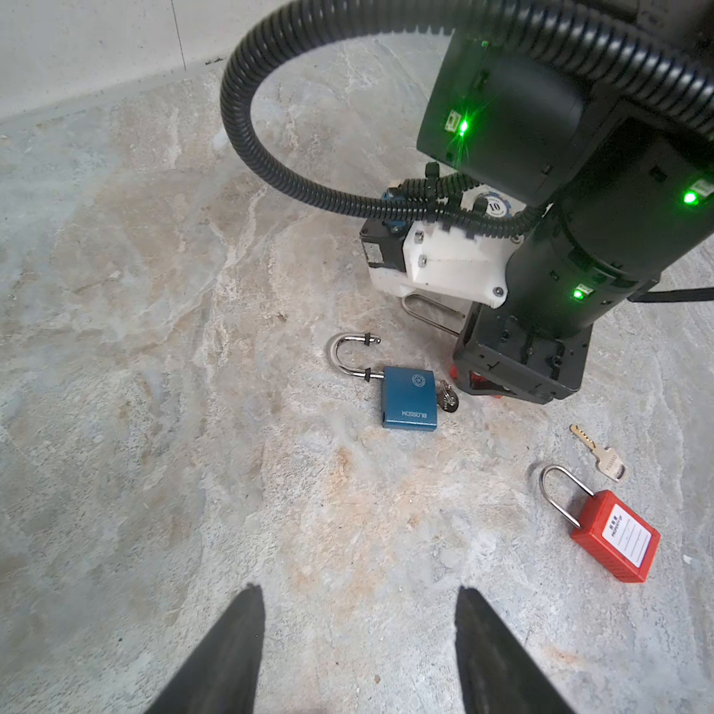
If the picture were mirrored vertically, on which side of the blue padlock near (408,385) would the small key near (611,464) show up, left or right?

Right

If the small key near (611,464) should be pushed toward the blue padlock near (408,385), do the fingers go on its left or right side in the camera image?

Right

If each object's y is its pixel distance from the top edge of the image, which is nearer zero, the neighbour padlock near (614,534) or the blue padlock near (408,385)?

The blue padlock

If this photo were printed on thin paper and viewed from the back against a light, which side would the neighbour padlock near (614,534) be on, left or right?

Left

